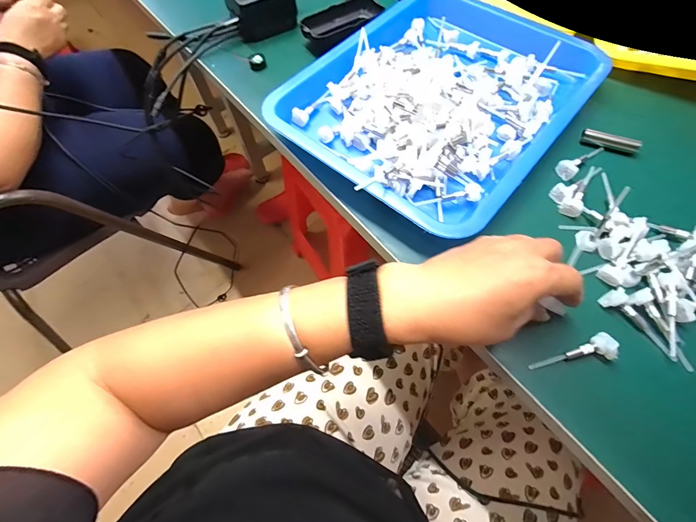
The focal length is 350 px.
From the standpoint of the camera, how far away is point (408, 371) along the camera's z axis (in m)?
0.51

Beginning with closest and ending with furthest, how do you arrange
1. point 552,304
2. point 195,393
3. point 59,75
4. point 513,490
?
point 195,393 → point 552,304 → point 513,490 → point 59,75

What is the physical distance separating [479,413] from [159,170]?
0.78m

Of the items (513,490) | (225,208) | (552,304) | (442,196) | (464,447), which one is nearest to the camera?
(552,304)

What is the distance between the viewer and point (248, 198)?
129.0cm

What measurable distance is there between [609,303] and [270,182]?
115.6cm

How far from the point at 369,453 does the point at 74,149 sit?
715mm

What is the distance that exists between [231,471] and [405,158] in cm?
38.8

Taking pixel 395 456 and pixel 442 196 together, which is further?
pixel 395 456

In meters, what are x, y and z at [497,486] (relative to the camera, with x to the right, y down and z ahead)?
(0.184, 0.277, 0.430)

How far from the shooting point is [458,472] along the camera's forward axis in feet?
1.49

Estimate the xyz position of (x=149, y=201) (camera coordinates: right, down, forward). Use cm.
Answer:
(-44.7, -13.5, 78.6)

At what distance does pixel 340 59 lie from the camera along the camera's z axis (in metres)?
0.40

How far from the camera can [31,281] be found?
0.73m

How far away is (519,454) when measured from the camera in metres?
0.46

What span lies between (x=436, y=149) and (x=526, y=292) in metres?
0.17

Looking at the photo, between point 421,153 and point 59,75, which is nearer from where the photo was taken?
point 421,153

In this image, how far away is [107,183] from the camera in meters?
0.70

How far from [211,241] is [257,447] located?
3.136ft

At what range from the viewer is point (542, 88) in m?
0.39

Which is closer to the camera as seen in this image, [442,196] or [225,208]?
[442,196]

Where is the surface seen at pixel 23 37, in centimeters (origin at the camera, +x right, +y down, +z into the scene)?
(-53.4, -36.9, 57.2)

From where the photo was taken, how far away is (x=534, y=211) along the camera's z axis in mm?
333
